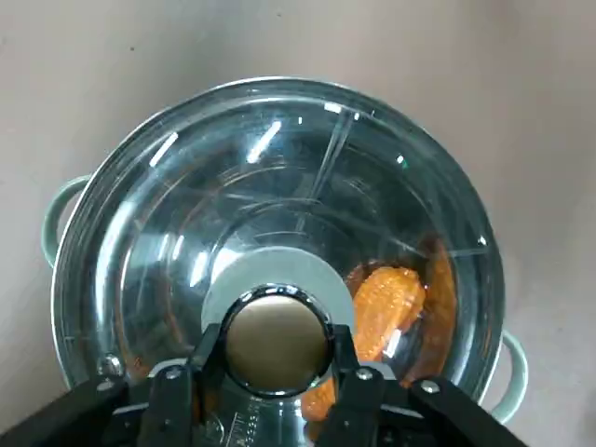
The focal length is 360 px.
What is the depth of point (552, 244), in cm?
34.4
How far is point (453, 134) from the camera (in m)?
0.341
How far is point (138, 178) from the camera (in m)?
0.182
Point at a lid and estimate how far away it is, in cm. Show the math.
Location: (299, 185)
Edge pixels: (67, 228), (494, 242)
Size in the image = sqrt((494 - 67)^2 + (242 - 228)^2) = 427 px
Actual size ≈ 21.3 cm
Depth = focal length * actual size / size in the image = 360 * 21.3 / 427 = 18.0 cm
